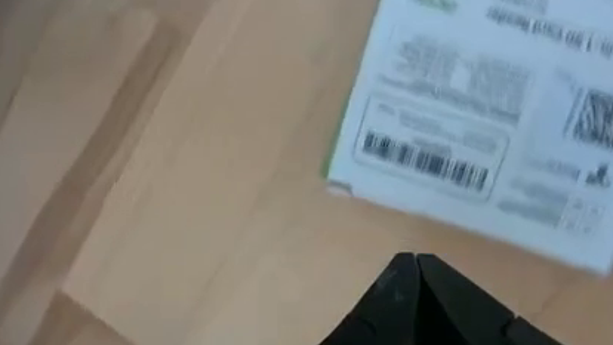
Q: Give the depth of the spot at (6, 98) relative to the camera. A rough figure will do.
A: about 0.18 metres
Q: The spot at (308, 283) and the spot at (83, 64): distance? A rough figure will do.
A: about 0.10 metres
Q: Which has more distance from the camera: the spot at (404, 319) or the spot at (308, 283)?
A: the spot at (308, 283)
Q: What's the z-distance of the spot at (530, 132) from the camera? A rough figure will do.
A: about 0.12 metres
